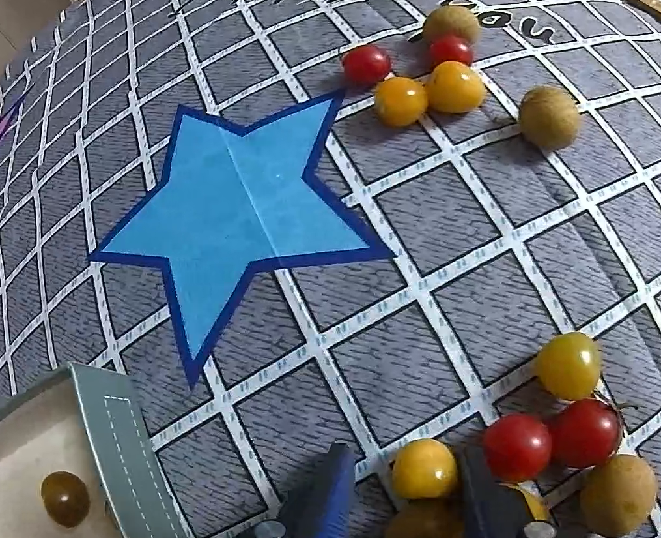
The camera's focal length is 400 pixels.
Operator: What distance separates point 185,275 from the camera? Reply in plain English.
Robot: It's 6.0 inches away.
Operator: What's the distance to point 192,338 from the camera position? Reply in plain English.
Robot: About 5.6 inches from the camera.
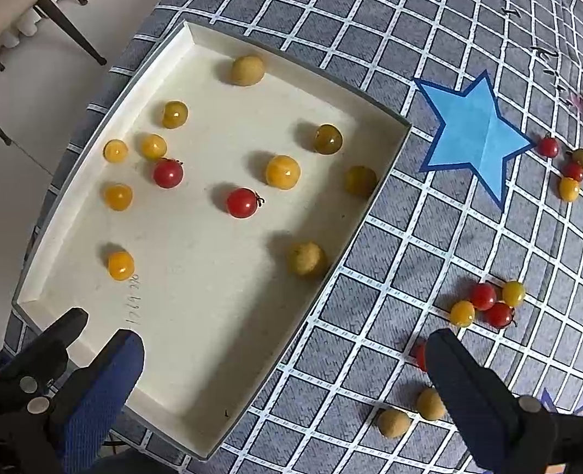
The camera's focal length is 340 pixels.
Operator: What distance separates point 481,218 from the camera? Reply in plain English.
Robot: It's 9.8 inches away.
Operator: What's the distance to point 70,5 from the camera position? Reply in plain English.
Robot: About 34.9 inches from the camera.
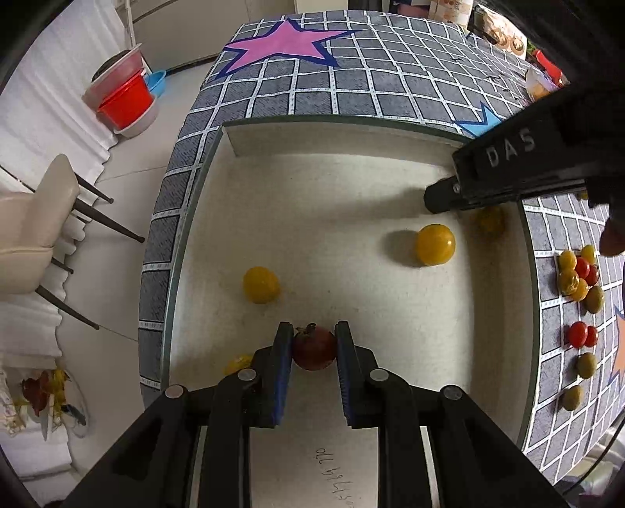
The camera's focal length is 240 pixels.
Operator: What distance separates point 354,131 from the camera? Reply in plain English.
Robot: It's 5.7 inches away.
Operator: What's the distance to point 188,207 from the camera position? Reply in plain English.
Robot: About 4.9 inches from the camera.
